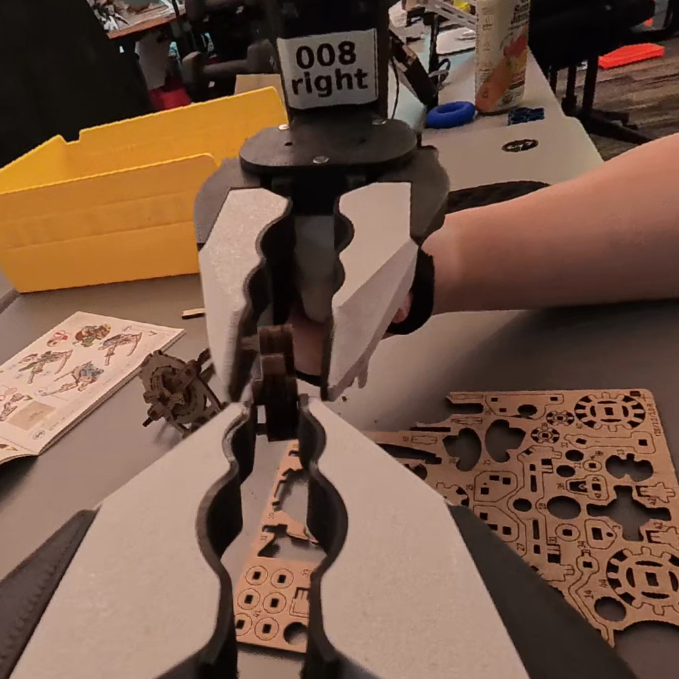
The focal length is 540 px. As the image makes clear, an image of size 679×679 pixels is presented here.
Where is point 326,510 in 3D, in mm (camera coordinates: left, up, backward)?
(2, -32, -97)

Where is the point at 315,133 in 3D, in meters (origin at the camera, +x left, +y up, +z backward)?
(0.012, 0.082, -0.252)

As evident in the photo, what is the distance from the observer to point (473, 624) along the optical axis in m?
0.07

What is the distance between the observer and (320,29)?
0.784ft

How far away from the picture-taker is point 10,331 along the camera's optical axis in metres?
0.51

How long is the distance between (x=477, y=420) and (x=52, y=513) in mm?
245

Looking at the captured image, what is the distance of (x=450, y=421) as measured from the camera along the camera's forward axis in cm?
29.9

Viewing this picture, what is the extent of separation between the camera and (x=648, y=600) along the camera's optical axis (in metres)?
0.20

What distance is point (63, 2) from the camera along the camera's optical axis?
3.972 feet

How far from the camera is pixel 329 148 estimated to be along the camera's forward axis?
239mm

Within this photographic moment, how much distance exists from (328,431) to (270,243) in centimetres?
10.5

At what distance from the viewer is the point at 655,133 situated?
2.60 m

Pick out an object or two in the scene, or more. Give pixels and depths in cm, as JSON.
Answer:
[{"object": "bottle", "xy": [502, 28], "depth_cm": 83.4}, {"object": "partly built wooden model", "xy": [176, 391], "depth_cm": 30.5}, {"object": "yellow bin", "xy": [88, 218], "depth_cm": 50.8}, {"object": "laser-cut plywood sheet", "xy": [580, 506], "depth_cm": 23.9}]
